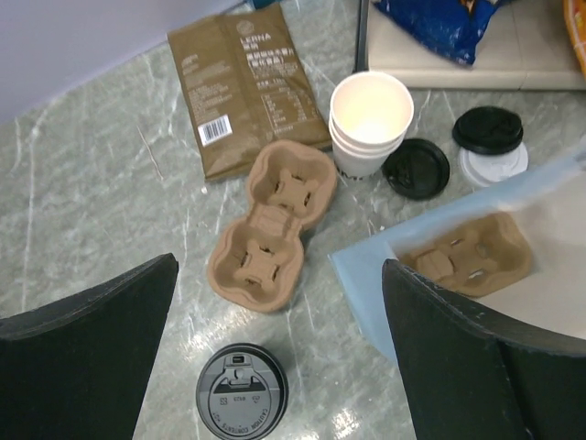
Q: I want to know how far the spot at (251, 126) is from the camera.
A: About 0.503 m.
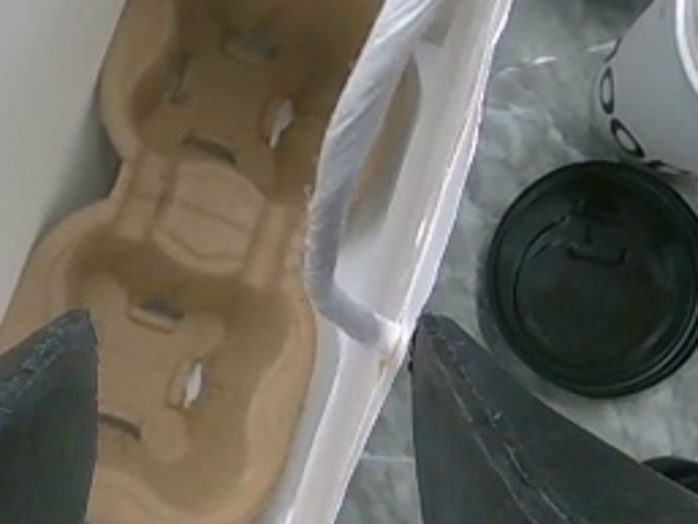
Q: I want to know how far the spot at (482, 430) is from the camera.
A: About 0.102 m.
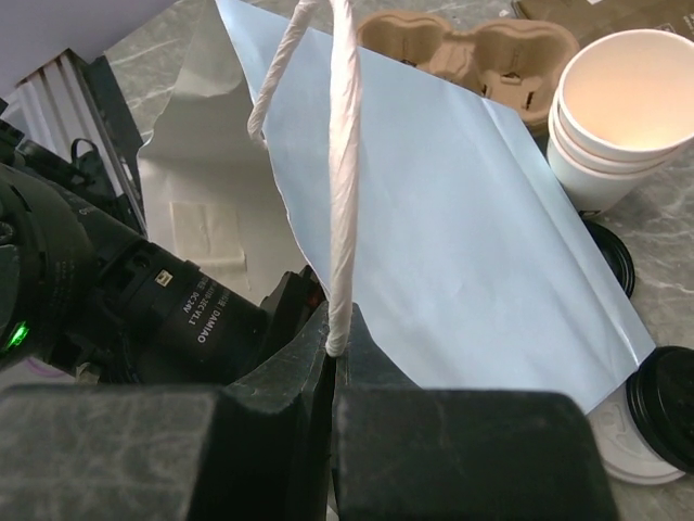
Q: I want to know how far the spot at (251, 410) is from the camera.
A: About 0.041 m.
